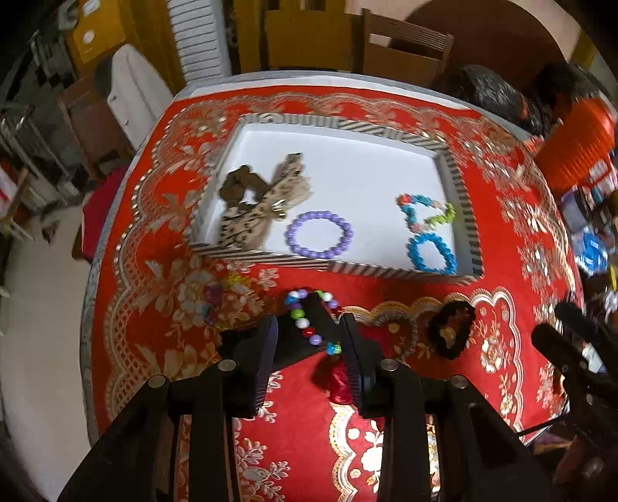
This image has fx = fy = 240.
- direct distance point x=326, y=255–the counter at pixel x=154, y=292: 21 centimetres
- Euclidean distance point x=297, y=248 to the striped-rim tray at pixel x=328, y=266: 4 centimetres
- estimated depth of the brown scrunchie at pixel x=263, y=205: 26 centimetres
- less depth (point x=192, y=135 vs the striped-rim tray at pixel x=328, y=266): the striped-rim tray at pixel x=328, y=266
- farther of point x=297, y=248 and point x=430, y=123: point x=430, y=123
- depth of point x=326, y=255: 25 centimetres
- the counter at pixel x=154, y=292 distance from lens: 23 centimetres
